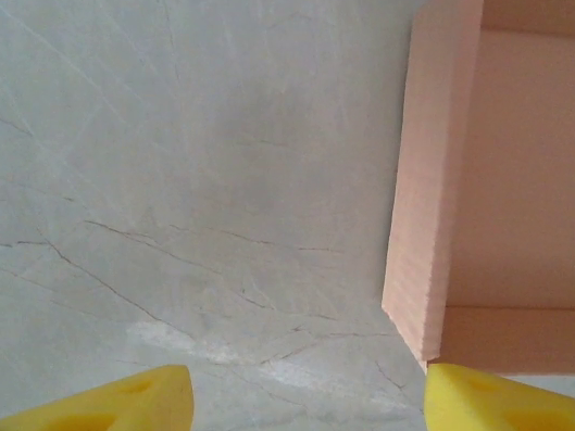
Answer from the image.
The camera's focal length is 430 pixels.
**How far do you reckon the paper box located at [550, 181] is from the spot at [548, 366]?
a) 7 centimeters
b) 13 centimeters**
a

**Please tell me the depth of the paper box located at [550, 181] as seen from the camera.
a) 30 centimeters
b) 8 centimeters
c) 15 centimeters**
c

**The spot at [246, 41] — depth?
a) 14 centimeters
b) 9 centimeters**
a

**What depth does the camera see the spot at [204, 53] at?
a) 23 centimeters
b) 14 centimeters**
b

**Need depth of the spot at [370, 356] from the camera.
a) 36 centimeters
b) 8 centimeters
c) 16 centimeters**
c

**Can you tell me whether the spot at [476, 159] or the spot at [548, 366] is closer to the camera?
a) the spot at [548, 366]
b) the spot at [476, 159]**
a

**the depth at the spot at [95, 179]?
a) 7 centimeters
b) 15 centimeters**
b

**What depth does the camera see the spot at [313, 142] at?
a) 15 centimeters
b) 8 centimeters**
a

